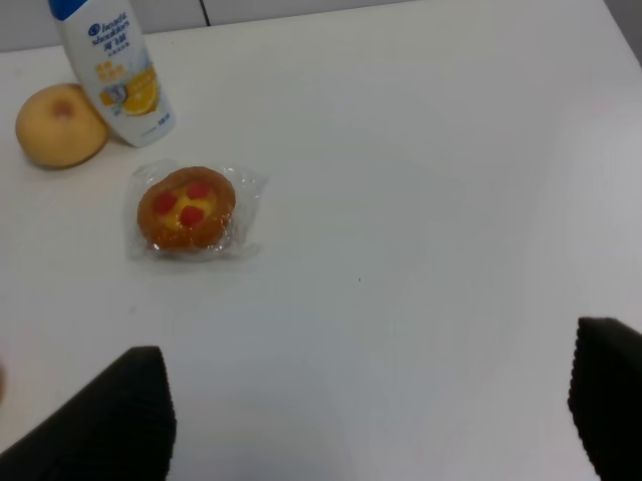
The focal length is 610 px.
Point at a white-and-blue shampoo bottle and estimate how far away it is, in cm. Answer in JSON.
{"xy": [113, 68], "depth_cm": 48.8}
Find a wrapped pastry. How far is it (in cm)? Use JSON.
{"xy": [188, 210], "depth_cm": 45.8}
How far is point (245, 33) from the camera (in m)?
0.654
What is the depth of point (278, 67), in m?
0.615
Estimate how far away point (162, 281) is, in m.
0.456
